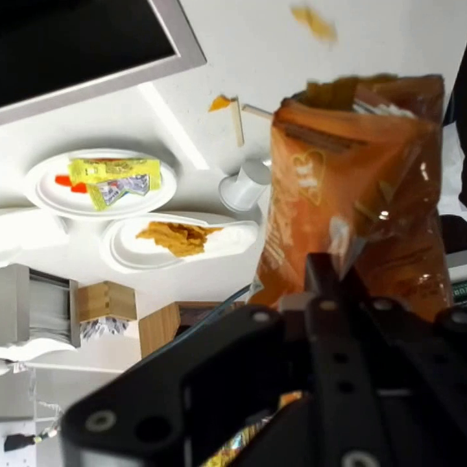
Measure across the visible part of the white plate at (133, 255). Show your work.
Physical size ≈ 20.7 cm
Opposite edges: (100, 251), (255, 223)
Size in pixels = √((255 - 100)² + (251 - 223)²) = 158 px
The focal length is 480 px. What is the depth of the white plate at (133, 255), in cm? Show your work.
Depth = focal length × physical size / size in pixels = 480 × 20.7 / 158 = 62.9 cm
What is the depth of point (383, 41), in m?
0.364
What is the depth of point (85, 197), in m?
0.495
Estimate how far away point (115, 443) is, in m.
0.082
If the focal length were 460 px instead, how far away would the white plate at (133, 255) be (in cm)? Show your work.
Depth = focal length × physical size / size in pixels = 460 × 20.7 / 158 = 60.3 cm
